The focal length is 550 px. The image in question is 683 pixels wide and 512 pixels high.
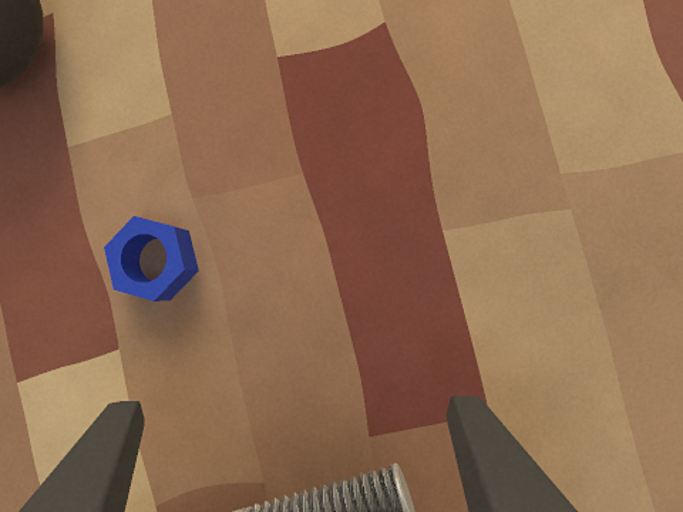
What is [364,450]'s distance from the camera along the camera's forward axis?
0.181m

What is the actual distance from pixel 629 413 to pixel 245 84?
16.6 cm

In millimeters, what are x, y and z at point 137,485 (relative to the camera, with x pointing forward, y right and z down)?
(187, -71, 80)

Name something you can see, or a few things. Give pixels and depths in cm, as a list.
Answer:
- nut (130, 255): 18.5 cm

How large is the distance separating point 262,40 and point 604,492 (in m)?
0.186

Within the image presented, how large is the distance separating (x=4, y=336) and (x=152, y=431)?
0.067 metres

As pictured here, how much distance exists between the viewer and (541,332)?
17.7 cm

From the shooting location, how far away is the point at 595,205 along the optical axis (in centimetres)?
17.8

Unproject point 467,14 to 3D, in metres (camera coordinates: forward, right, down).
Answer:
(0.186, 0.042, -0.081)

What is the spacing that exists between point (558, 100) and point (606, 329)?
75mm

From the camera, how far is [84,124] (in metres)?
0.198

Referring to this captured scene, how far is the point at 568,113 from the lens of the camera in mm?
181

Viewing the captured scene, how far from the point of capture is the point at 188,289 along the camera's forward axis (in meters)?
0.190

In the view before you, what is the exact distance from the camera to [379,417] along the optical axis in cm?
18.1

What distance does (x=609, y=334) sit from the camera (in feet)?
0.575
